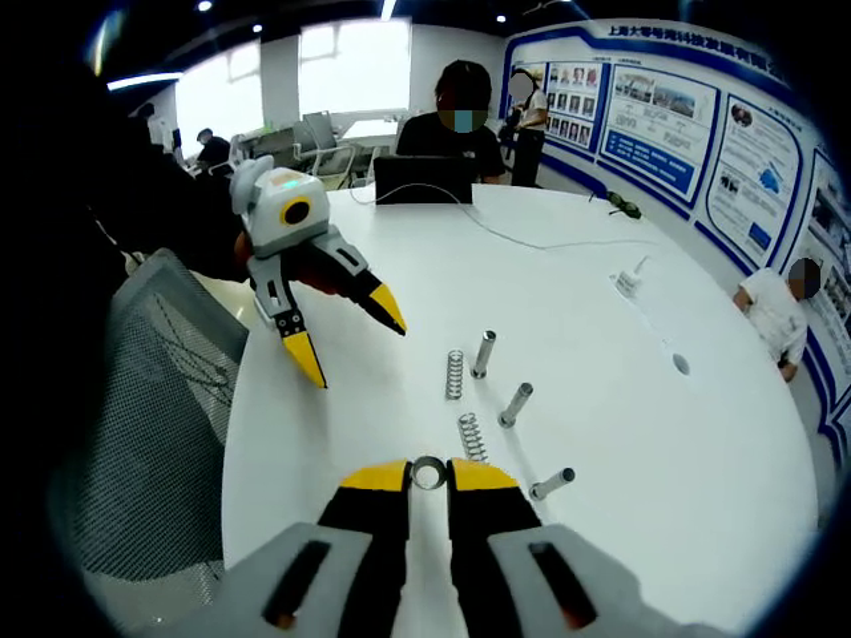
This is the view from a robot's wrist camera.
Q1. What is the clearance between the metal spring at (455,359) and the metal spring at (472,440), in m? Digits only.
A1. 0.019

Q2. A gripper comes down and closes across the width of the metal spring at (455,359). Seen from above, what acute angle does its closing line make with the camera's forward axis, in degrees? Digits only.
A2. 82

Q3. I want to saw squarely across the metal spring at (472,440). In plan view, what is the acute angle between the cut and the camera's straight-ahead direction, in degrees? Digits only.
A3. 79

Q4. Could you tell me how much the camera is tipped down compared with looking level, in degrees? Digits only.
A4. 44

